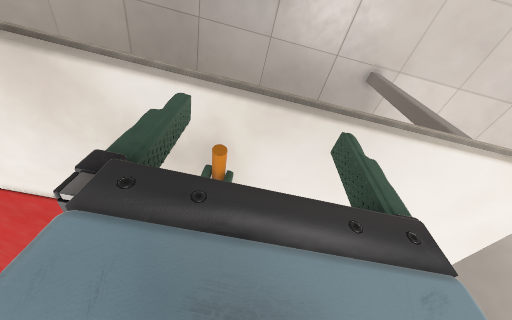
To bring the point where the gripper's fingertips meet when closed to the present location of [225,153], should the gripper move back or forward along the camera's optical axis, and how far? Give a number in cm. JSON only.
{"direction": "forward", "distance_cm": 10.8}

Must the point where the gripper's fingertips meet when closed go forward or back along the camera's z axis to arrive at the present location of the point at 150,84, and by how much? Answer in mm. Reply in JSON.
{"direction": "forward", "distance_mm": 148}

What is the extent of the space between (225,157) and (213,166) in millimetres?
26

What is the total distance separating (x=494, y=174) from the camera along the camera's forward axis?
0.366 meters

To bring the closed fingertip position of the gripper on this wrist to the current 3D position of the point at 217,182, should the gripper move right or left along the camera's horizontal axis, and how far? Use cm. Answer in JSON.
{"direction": "left", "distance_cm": 2.0}

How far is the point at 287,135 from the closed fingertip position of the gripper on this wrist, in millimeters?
195

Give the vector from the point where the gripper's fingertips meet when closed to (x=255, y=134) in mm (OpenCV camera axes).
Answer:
(-8, -18, 191)

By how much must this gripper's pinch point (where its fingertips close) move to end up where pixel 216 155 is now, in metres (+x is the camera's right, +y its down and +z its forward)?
(-0.057, 0.020, 0.105)

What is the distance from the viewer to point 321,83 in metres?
1.019

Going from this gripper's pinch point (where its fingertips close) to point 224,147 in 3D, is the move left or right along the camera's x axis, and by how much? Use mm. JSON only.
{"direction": "left", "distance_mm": 49}

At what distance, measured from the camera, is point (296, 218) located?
0.062 m

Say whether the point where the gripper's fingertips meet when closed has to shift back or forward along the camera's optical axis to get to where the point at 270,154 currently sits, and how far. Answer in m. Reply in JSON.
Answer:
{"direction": "forward", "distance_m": 0.216}

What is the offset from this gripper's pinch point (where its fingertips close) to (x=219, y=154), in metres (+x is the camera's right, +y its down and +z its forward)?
(-0.054, 0.019, 0.106)

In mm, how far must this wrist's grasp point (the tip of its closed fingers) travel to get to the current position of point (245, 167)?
244

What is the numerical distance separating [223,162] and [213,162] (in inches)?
0.54

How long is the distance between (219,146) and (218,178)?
0.057m

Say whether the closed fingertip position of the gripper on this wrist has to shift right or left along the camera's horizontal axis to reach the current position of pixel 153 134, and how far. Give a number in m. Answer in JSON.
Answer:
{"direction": "left", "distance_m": 0.057}

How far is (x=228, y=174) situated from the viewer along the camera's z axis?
11.67 inches

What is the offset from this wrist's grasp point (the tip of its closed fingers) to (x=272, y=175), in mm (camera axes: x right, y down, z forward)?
(25, 56, 248)

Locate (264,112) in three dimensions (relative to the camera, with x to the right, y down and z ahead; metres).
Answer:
(0.013, -0.074, 0.316)
